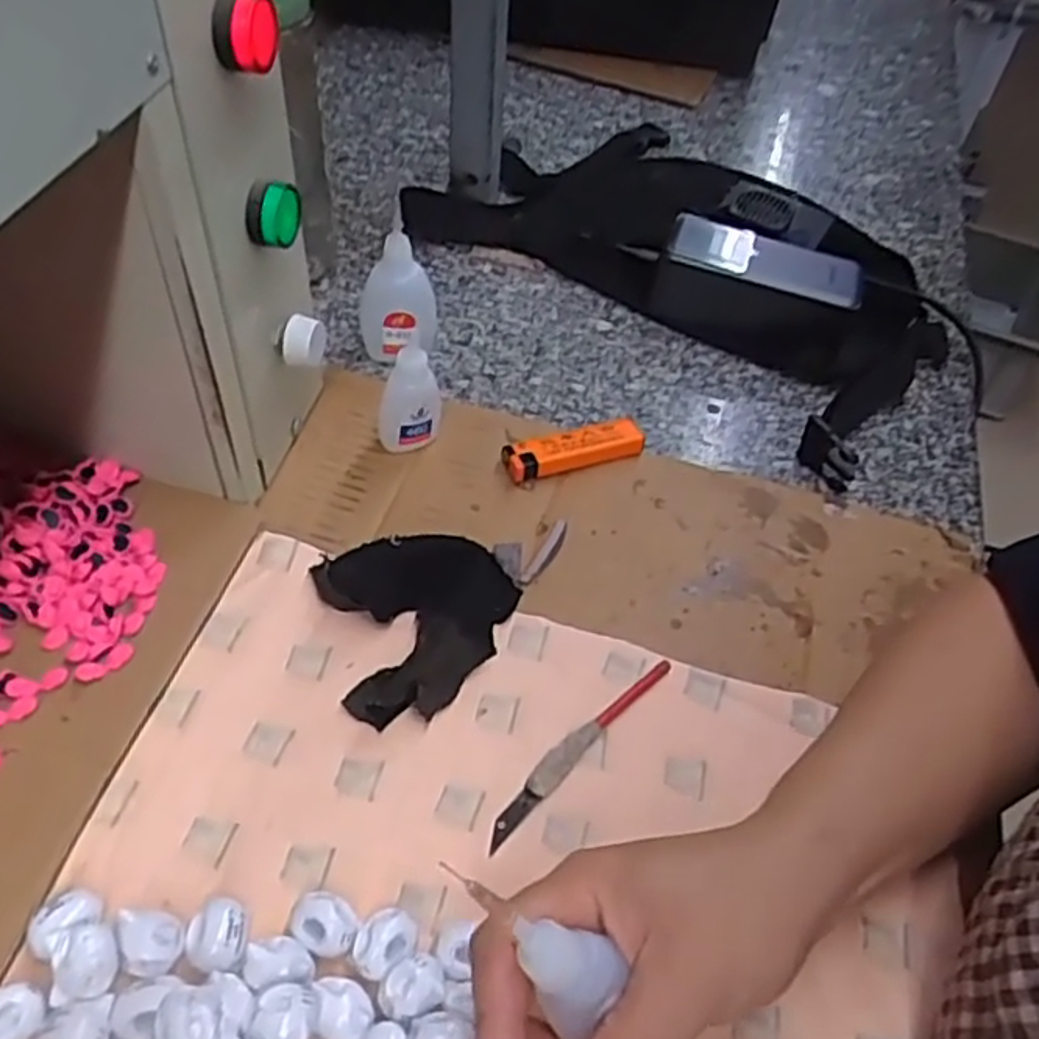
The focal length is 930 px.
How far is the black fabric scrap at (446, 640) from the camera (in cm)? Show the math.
Edge pixels: (317, 592), (522, 592)
True size across the line of sight: about 9.7 cm
Size in the image = 522 - 317 = 205 px
Distance = focal length * true size / size in the image = 930 * 9.7 / 205 = 44.0 cm
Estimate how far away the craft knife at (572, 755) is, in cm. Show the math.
Edge pixels: (668, 660), (489, 846)
True size across the line of sight: about 11.4 cm
Size in the image = sqrt((668 - 489)^2 + (846 - 660)^2) = 258 px
Distance = focal length * true size / size in the image = 930 * 11.4 / 258 = 41.1 cm
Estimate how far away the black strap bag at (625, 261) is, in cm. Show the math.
Edge pixels: (400, 191), (857, 462)
True size across the line of sight: about 36.6 cm
Size in the image = sqrt((857 - 400)^2 + (462 - 191)^2) = 531 px
Distance = focal length * true size / size in the image = 930 * 36.6 / 531 = 64.1 cm
